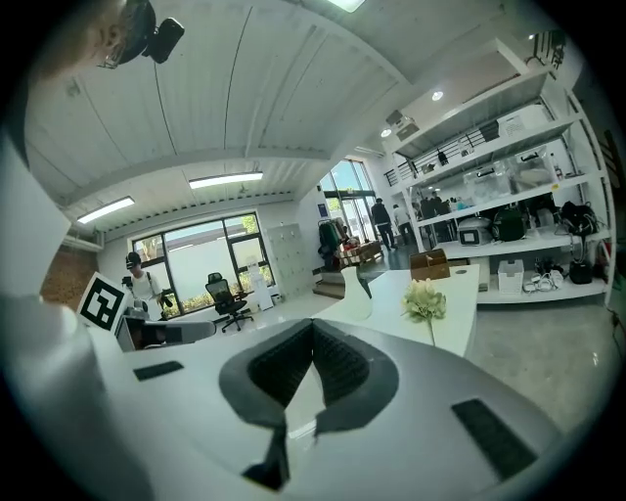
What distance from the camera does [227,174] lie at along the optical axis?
1.919m

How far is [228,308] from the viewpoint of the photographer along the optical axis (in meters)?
2.586

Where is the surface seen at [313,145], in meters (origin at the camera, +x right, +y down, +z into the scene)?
(0.017, -1.880, 2.361)

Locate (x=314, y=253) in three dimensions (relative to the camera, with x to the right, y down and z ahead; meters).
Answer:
(0.056, 0.151, 4.388)

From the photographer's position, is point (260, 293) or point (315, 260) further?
point (315, 260)

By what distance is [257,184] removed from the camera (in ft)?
10.323

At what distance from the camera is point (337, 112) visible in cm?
167.7

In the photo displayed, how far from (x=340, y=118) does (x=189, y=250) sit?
14.029 feet

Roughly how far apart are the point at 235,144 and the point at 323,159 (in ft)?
5.271

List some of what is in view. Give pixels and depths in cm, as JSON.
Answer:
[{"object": "flowers", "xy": [424, 297], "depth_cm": 38.0}, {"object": "vase", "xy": [359, 292], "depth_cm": 52.8}]

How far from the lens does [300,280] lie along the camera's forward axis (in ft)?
11.993

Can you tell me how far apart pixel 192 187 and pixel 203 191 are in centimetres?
98.4

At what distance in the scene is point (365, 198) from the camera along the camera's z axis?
19.829 ft

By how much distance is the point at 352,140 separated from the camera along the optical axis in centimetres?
215.5

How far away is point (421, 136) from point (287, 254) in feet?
10.811

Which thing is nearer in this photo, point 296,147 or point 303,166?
point 296,147

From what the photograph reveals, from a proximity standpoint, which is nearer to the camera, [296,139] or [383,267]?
[296,139]

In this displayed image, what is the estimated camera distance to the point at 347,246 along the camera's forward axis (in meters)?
3.966
